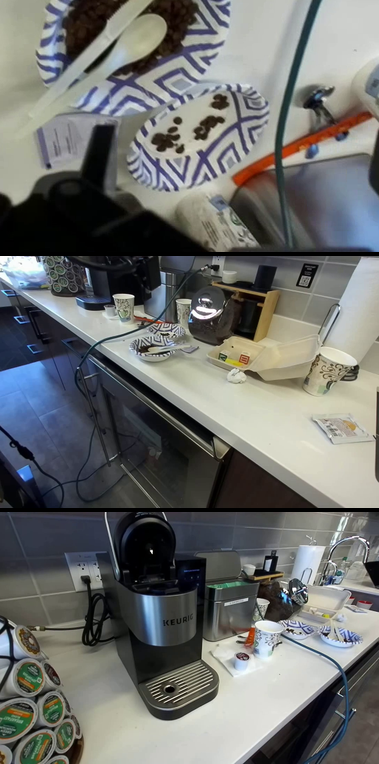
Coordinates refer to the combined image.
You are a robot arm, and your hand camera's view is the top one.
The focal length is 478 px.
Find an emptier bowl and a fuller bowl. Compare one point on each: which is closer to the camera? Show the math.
Emptier bowl: pixel (215, 152), depth ≈ 52.0 cm
Fuller bowl: pixel (155, 80), depth ≈ 40.3 cm
Compare the depths: 40.3 < 52.0
Answer: fuller bowl
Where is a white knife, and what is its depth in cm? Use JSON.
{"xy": [122, 15], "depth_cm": 35.3}
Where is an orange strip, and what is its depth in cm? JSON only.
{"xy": [300, 145], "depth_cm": 59.1}
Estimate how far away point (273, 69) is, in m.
0.488
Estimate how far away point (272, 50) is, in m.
0.470
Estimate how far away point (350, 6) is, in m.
0.468
